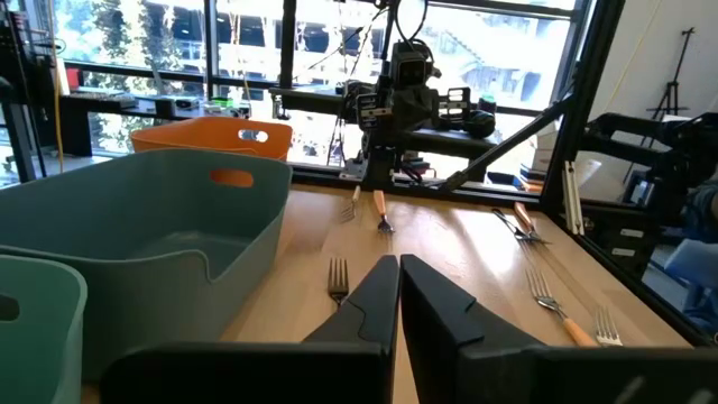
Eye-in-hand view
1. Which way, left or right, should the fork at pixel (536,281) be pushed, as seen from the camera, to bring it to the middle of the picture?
Left
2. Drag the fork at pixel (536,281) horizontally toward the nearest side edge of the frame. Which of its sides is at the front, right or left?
Right
